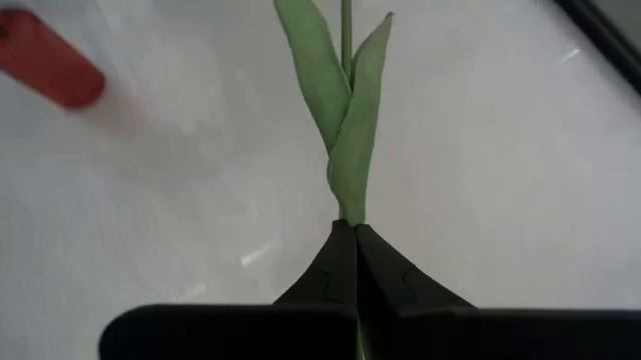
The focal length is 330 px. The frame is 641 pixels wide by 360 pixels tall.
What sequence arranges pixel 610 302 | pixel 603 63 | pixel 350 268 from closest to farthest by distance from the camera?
pixel 350 268, pixel 610 302, pixel 603 63

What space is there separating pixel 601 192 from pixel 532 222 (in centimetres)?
8.3

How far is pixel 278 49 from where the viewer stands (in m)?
0.373

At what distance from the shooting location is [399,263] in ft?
0.251

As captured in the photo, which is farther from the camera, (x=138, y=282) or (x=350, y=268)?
(x=138, y=282)

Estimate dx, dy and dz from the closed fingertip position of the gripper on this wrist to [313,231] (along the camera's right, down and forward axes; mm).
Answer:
(-20, 32, 220)

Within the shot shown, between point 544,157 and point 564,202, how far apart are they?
0.050 meters

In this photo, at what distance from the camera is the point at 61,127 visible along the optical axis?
35.3 cm

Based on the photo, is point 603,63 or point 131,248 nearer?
point 131,248

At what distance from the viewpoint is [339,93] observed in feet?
0.375

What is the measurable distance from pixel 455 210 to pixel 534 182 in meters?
0.091

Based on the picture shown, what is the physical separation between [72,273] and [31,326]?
57mm

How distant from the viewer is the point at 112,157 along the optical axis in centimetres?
34.5

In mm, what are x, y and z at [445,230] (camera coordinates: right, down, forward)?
(123, 49, 329)

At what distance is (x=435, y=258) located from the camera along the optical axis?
1.059ft

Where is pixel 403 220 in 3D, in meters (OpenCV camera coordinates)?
(0.081, 0.039, 0.331)

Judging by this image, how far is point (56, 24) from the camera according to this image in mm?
380

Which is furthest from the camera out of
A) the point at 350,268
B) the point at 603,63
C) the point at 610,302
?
the point at 603,63

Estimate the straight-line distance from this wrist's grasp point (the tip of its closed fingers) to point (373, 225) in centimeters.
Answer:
22.6

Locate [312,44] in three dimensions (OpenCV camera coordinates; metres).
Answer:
(-0.004, -0.047, 0.112)

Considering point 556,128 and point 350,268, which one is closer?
point 350,268

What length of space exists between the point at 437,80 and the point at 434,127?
5.7 centimetres

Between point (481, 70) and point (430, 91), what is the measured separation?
66mm

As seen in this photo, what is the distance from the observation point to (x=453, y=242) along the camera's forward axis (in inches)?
12.85

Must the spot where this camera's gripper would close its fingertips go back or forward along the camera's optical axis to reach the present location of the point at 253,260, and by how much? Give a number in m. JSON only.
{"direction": "forward", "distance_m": 0.214}

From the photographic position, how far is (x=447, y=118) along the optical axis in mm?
355

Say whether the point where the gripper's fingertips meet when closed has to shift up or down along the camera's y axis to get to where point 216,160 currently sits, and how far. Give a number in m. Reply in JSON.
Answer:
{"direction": "up", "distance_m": 0.041}
